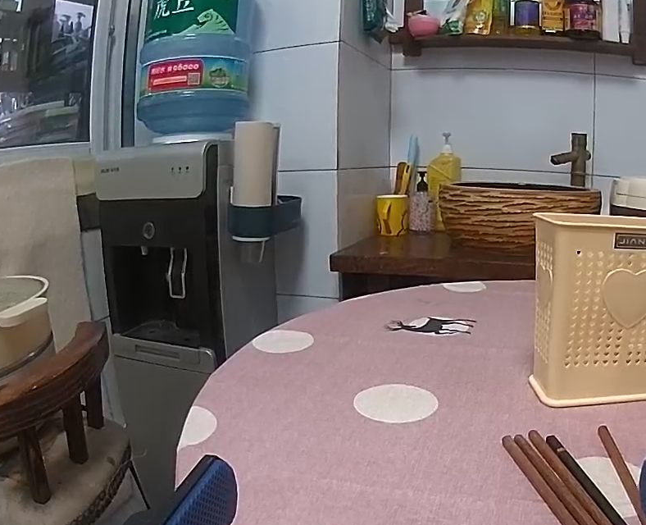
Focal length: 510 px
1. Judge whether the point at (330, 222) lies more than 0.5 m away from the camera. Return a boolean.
true
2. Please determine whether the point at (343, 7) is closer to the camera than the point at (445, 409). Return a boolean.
false
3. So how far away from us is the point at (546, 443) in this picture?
0.310 m
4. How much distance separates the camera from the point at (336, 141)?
1.114 m
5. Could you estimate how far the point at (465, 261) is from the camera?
0.987 m
